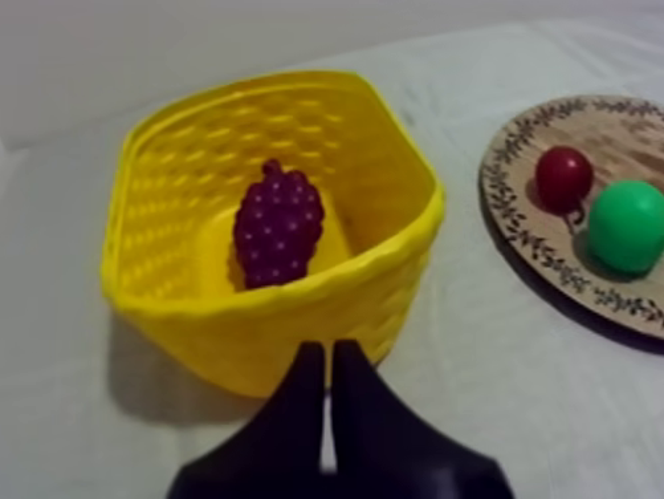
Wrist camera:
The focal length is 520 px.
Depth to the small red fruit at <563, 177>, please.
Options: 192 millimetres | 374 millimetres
374 millimetres
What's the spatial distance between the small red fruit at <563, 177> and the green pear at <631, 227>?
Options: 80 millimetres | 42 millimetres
80 millimetres
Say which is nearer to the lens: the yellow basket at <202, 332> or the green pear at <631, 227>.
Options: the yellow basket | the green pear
the yellow basket
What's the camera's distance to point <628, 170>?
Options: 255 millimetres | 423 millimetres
423 millimetres
